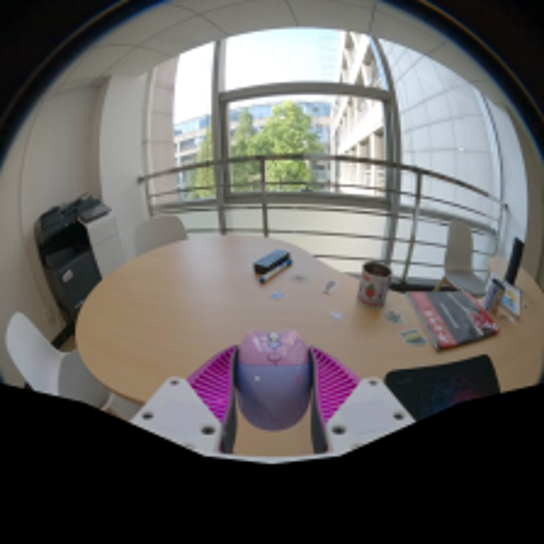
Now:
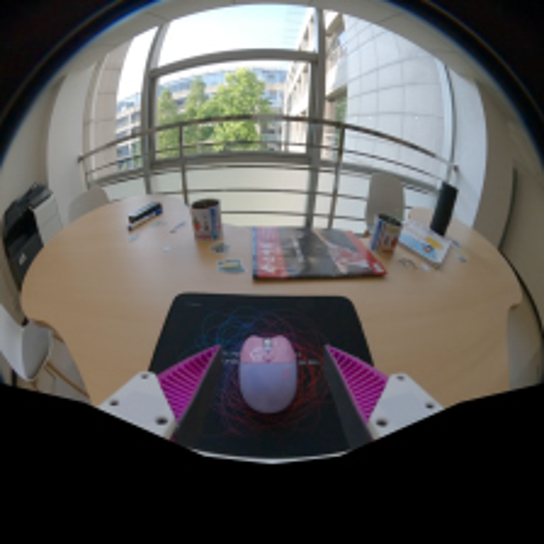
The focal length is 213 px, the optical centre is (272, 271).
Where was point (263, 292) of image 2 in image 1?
[447, 360]
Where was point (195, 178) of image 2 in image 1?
[277, 217]
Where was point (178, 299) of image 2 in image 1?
[389, 378]
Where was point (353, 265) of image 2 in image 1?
[484, 328]
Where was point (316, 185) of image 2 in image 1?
[395, 231]
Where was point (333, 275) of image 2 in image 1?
[477, 338]
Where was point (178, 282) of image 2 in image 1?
[377, 358]
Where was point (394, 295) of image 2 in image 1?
[504, 347]
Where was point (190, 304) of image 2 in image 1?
[402, 381]
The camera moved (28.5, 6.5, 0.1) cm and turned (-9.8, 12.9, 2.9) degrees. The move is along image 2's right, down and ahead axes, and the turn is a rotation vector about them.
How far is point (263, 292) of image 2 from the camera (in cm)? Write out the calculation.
Match in image 1: (447, 360)
Lens distortion: too large to triangulate
Depth ≈ 35.8 cm
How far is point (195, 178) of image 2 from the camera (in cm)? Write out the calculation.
Match in image 1: (277, 217)
Lens distortion: too large to triangulate
Depth ≈ 163.1 cm
